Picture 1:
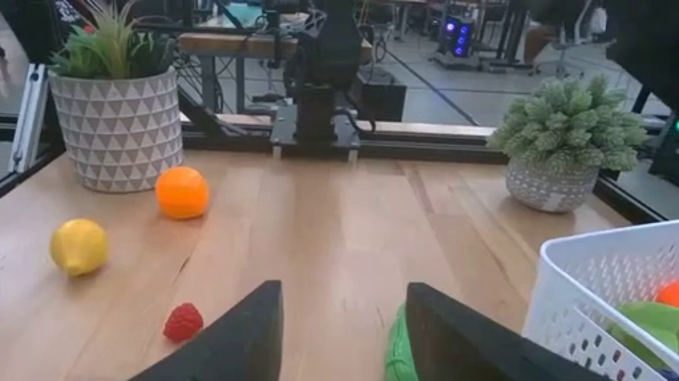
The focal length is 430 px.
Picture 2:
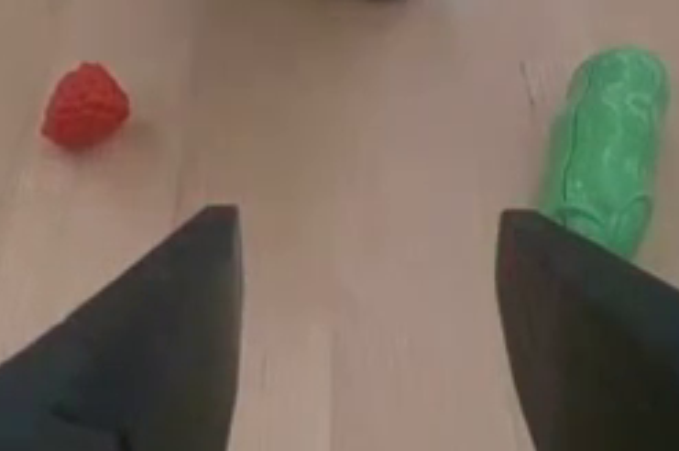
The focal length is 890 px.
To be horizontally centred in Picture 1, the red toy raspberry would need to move right.
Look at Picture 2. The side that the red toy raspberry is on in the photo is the left.
